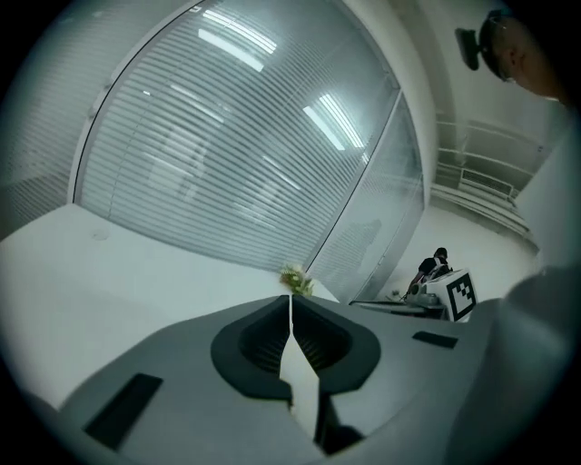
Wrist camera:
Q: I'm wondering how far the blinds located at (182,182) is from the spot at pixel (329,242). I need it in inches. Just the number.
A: 29.4
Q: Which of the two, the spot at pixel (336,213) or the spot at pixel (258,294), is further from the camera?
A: spot at pixel (336,213)
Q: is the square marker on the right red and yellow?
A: No, the square marker is black and white.
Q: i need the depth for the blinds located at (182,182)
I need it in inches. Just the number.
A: 13.4
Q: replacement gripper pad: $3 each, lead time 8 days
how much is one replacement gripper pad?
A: $3 each
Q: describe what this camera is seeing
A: A fisheye view past a dark gripper toward large windows with blinds, a small plant-like item, a black-and-white square marker, and people in the background on the right.
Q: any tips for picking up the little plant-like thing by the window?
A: Grip it gently and low down so the leafy parts don't get crushed.
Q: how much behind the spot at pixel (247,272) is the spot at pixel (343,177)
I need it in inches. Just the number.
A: 5.6
